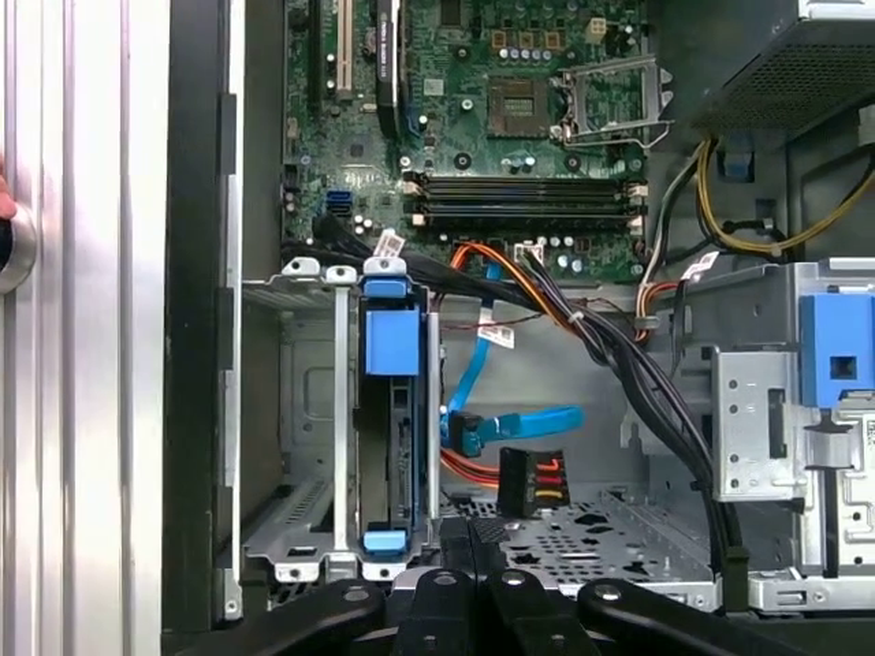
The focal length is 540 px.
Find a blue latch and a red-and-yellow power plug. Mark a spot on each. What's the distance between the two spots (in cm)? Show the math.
Blue latch: at (834, 350), depth ≈ 21.1 cm
Red-and-yellow power plug: at (529, 480), depth ≈ 19.4 cm
Gap in the image plane ≈ 13.2 cm
Depth gap = 21.1 - 19.4 = 1.7 cm
Distance = √(gap in the image plane² + depth gap²) = √(13.2² + 1.7²) = 13.3 cm
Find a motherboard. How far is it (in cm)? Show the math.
Location: (520, 123)
Edges: (285, 136), (646, 142)
Size in the image = √((646 - 285)² + (142 - 136)²) = 361 px
Actual size ≈ 23.9 cm
Depth = focal length · actual size / size in the image = 540 · 23.9 / 361 = 35.8 cm
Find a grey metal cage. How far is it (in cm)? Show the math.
Location: (779, 397)
Edges: (774, 265), (774, 611)
Size in the image = 611 - 265 = 346 px
Actual size ≈ 14.1 cm
Depth = focal length · actual size / size in the image = 540 · 14.1 / 346 = 22.0 cm
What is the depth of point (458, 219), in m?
0.342
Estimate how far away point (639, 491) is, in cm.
37.4
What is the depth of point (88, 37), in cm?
38.1
